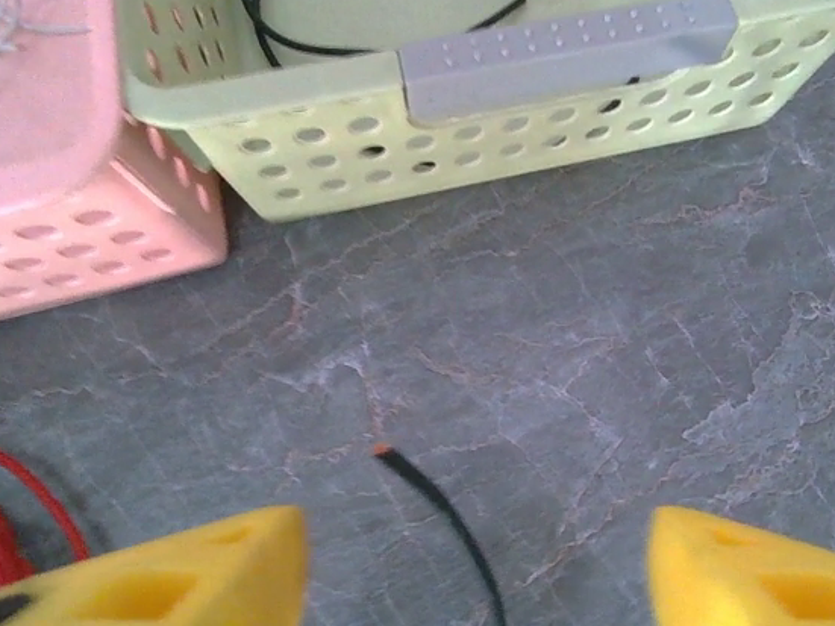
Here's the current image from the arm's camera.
how should the end effector move to reach the pink plastic basket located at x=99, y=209, relative to itself
In centimetres, please. Answer in JSON. Positive means right and up and forward. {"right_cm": -9.5, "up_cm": 3.1, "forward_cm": 7.4}
